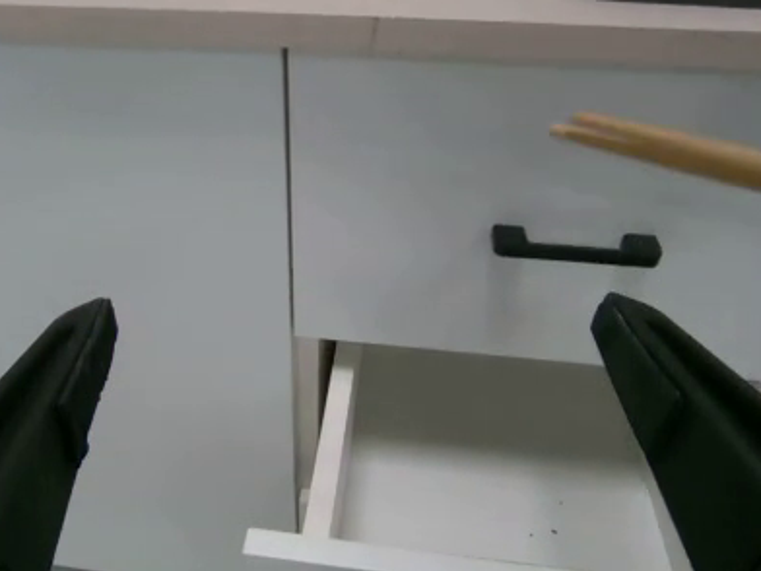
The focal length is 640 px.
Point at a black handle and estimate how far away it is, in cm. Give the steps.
Pixel: (573, 247)
Edges: (491, 240), (661, 252)
Apparent span = √((661 - 491)² + (252 - 240)²) = 170 px
True span ≈ 10.5 cm
Depth = focal length · true span / apparent span = 640 · 10.5 / 170 = 39.5 cm
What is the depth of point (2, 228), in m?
0.471
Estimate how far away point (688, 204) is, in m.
0.389
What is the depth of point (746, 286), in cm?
42.1
